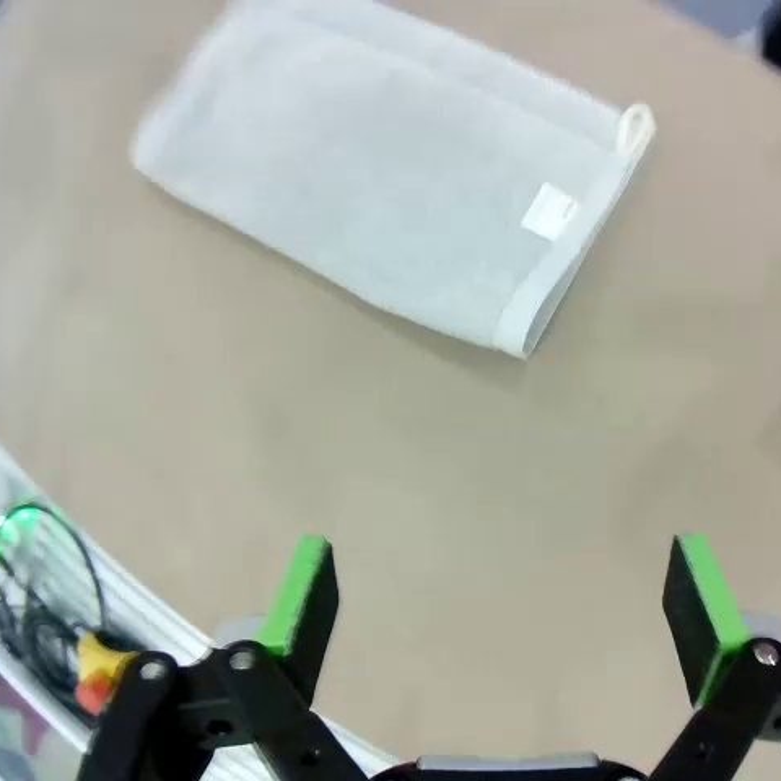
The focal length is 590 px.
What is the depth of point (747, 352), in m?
0.354
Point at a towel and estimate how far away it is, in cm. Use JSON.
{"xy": [428, 171], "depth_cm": 37.1}
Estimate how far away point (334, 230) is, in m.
0.383
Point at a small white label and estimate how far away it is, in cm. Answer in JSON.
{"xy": [554, 207], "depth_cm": 36.2}
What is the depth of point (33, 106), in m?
0.415
